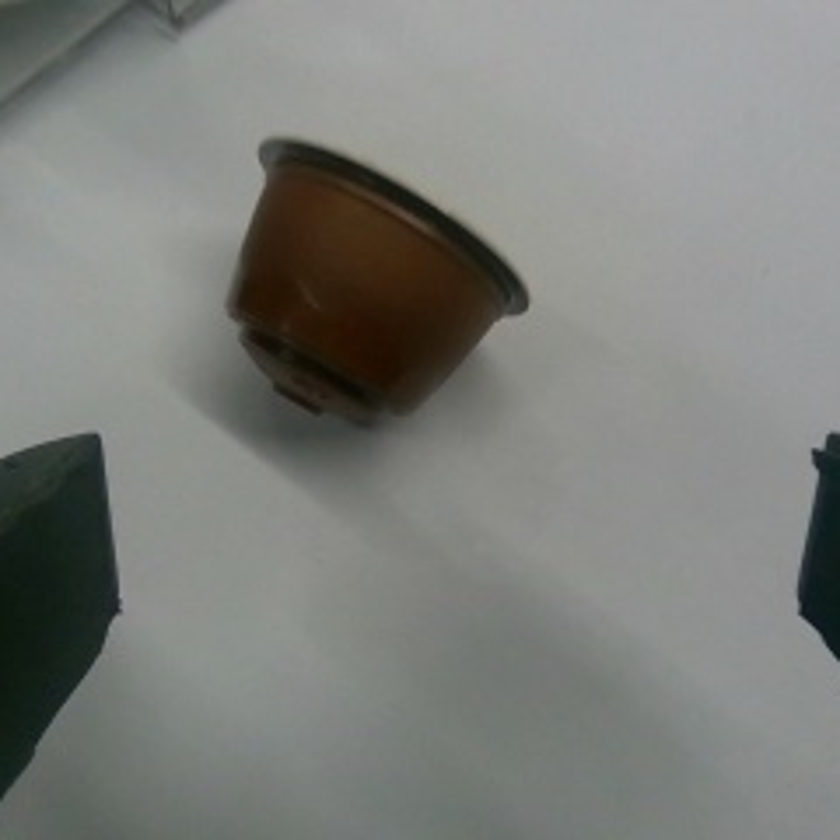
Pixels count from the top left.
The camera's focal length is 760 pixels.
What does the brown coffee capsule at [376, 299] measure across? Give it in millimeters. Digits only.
41
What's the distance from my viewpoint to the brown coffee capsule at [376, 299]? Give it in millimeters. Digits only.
116
